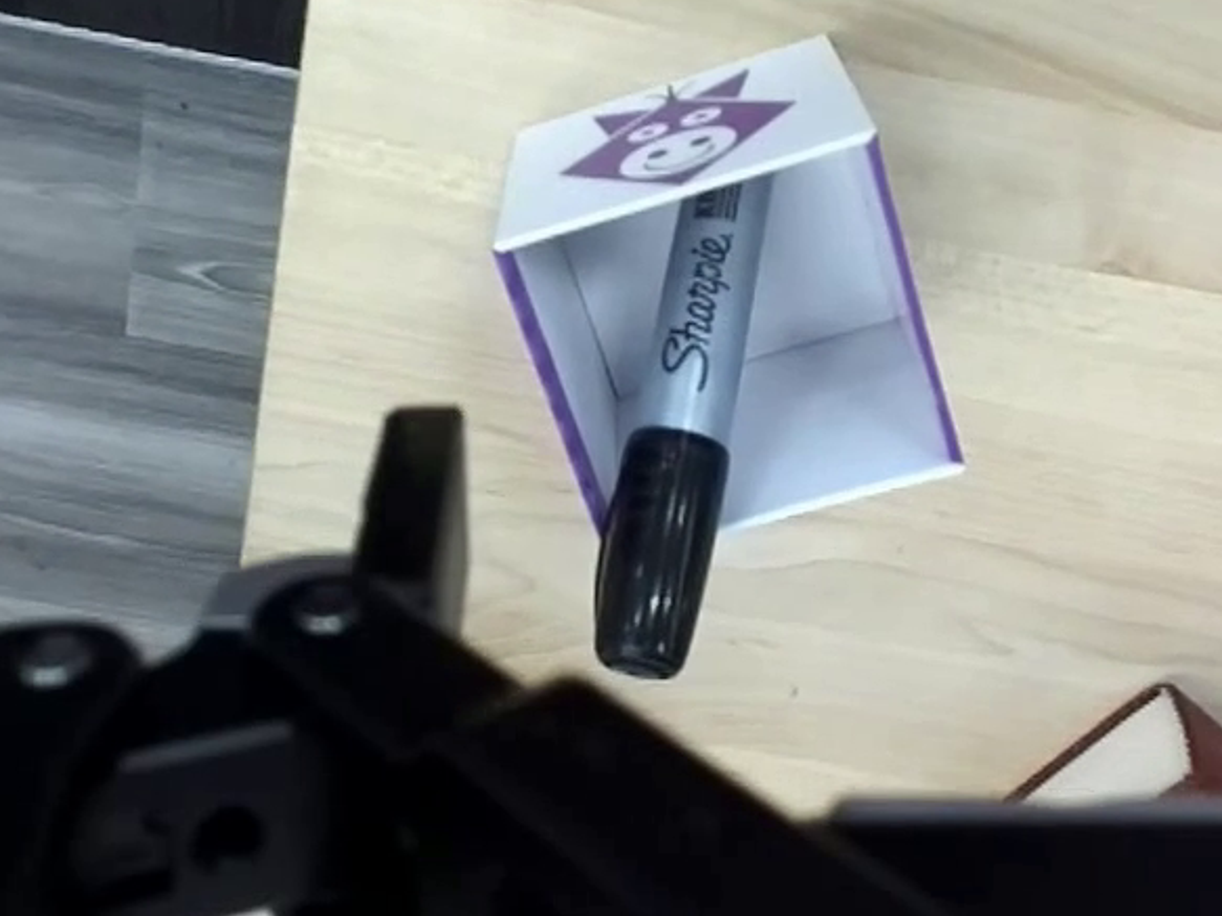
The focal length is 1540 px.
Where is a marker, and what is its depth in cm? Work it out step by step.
Location: (665, 506)
Edges: (631, 411), (729, 433)
Span in pixels = √((729 - 631)² + (433 - 411)²) = 100 px
True span ≈ 2.2 cm
Distance = focal length · true span / span in pixels = 1540 · 2.2 / 100 = 33.9 cm
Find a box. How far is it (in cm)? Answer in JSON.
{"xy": [843, 405], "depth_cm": 36.7}
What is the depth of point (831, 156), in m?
0.383
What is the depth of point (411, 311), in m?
0.404
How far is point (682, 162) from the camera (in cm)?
31.8
